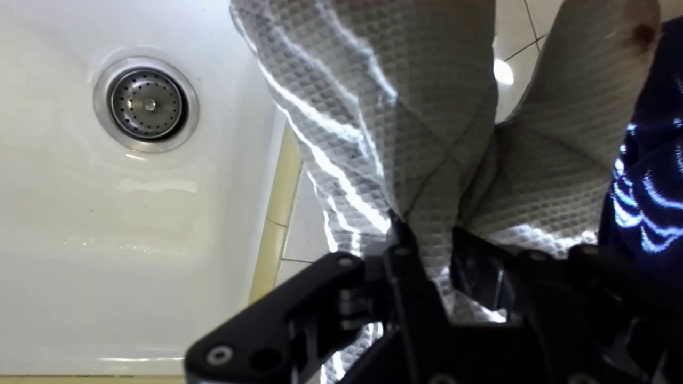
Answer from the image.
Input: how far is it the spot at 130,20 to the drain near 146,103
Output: 0.091m
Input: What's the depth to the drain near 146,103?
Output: About 0.469m.
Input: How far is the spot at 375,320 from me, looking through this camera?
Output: I'd estimate 0.124m.
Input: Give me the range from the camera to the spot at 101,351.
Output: 0.411m.
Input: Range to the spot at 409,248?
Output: I'd estimate 0.130m.
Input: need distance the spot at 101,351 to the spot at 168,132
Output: Approximately 0.256m.
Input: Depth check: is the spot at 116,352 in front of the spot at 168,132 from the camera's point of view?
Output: Yes
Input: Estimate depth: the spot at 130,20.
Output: Its depth is about 0.434m.
